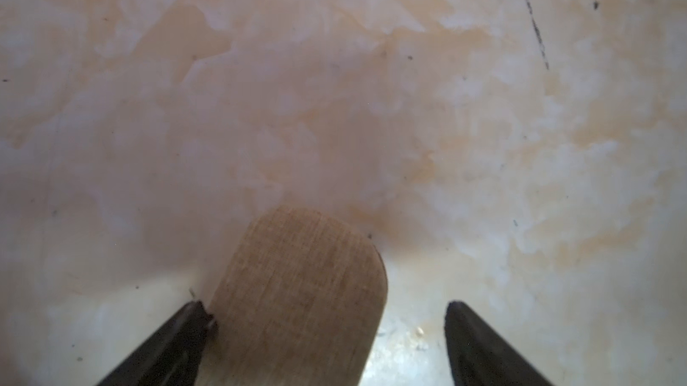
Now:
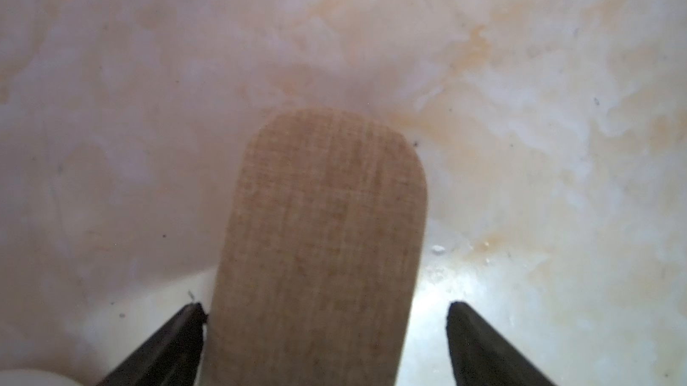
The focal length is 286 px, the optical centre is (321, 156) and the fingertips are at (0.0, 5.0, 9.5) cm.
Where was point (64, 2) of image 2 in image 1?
[94, 75]
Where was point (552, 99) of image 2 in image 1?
[481, 216]
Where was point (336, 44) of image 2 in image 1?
[315, 145]
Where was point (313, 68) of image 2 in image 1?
[294, 162]
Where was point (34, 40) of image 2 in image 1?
[60, 100]
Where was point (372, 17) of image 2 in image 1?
[347, 129]
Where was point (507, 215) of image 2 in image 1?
[439, 308]
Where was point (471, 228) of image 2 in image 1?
[409, 316]
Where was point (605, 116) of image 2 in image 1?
[522, 236]
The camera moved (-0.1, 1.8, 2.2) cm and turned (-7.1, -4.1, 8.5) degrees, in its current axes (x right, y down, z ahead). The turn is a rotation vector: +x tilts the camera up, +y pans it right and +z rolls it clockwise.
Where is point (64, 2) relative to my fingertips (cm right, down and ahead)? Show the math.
In image 1: (94, 75)
Lens distortion: small
With the camera's turn undone = (94, 75) rotated by (7.1, 4.1, -8.5) degrees = (107, 74)
Parallax in y = 74 - 2 = 72 px
Pixels from centre = 74 - 156 = -82 px
Depth = (focal length * move down - pixels from centre * move ahead) / parallax = (286 * 1.8 - (-82) * 2.2) / 72 = (514.8 - (-180.4)) / 72 = 695.2 / 72 = 9.7 cm
Right of the camera ≈ -8.8 cm
Down from the camera ≈ -4.9 cm
From the fingertips = (right, down, depth) - fingertips = (-8.8, -4.9, 9.7) - (0.0, 5.0, 9.5) = (-8.8, -9.9, 0.2) cm
Between the fingers? no
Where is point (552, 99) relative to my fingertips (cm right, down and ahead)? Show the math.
In image 1: (481, 216)
Lens distortion: small, but non-square pixels can throw off triangulation
Depth ≈ 10.8 cm
Right of the camera ≈ 8.7 cm
Down from the camera ≈ -2.0 cm
From the fingertips = (right, down, depth) - fingertips = (8.7, -2.0, 10.8) - (0.0, 5.0, 9.5) = (8.7, -7.0, 1.3) cm
Between the fingers? no
